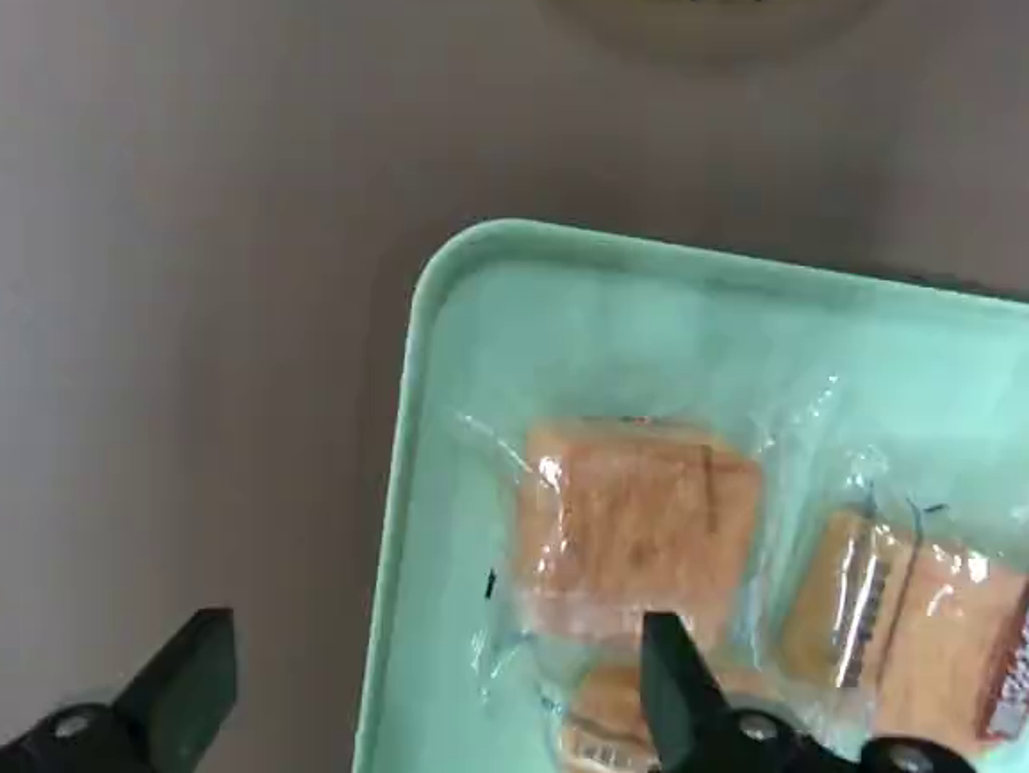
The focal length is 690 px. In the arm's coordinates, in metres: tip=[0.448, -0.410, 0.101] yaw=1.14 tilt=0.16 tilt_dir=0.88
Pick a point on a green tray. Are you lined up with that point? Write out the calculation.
Green tray: pixel (521, 302)
Where the gripper would land: (419, 490)
Offset right in the picture: about 0.037 m
Offset up in the picture: about 0.068 m
Picture right, in the arm's axes = (cos(yaw), sin(yaw)) = (cos(1.14), sin(1.14)) = (0.418, 0.909)
Picture up, in the arm's axes = (-sin(yaw), cos(yaw)) = (-0.909, 0.418)
Move = offset right * picture right + offset up * picture up = 0.037 * (0.418, 0.909) + 0.068 * (-0.909, 0.418) = (-0.046, 0.062) m
Target = tip + move = (0.448, -0.410) + (-0.046, 0.062) = (0.402, -0.348) m
Length of the move = sqrt((-0.046)^2 + 0.062^2) = 0.077 m
Lined up (within 0.02 m)? 0.077 >= 0.02, so no
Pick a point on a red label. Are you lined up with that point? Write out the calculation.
Red label: pixel (1013, 698)
Where the gripper would land: (419, 490)
Offset right in the picture: about 0.211 m
Offset up in the picture: about -0.074 m
Picture right, in the arm's axes = (cos(yaw), sin(yaw)) = (cos(1.14), sin(1.14)) = (0.418, 0.909)
Picture up, in the arm's axes = (-sin(yaw), cos(yaw)) = (-0.909, 0.418)
Move = offset right * picture right + offset up * picture up = 0.211 * (0.418, 0.909) + (-0.074) * (-0.909, 0.418) = (0.155, 0.161) m
Target = tip + move = (0.448, -0.410) + (0.155, 0.161) = (0.603, -0.249) m
Length of the move = sqrt(0.155^2 + 0.161^2) = 0.223 m
Lined up (within 0.02 m)? 0.223 >= 0.02, so no
